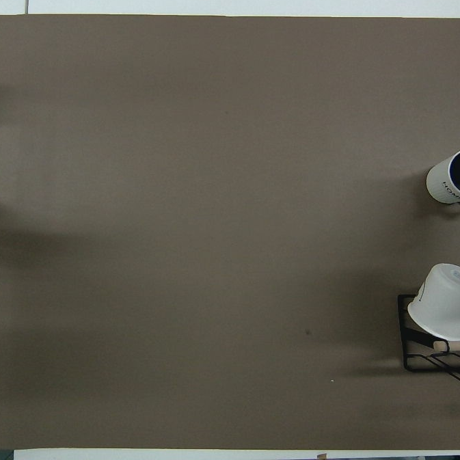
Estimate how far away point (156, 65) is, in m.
0.89
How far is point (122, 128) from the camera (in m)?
0.88
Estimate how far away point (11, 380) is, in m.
0.81
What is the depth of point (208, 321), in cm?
83.7
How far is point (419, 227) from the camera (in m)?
0.85
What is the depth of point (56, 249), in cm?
84.9
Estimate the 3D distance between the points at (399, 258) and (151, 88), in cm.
55.6
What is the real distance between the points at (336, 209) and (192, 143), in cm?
29.2
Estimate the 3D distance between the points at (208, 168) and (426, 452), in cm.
62.7
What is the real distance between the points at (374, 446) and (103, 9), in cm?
94.2
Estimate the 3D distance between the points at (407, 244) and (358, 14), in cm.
45.0
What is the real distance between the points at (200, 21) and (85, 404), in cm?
73.2
